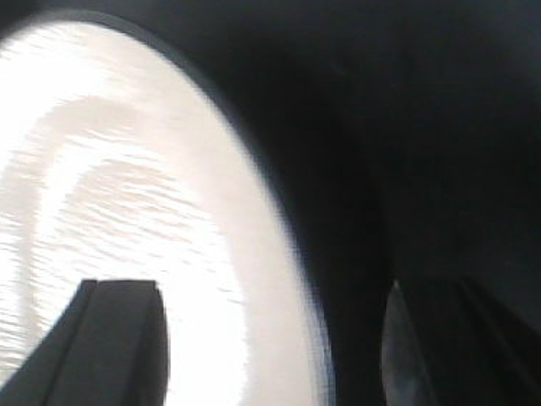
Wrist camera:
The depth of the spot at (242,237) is 20.5 centimeters.
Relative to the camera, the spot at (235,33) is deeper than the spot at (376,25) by 3.8 centimeters.
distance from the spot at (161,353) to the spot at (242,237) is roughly 9.9 centimeters
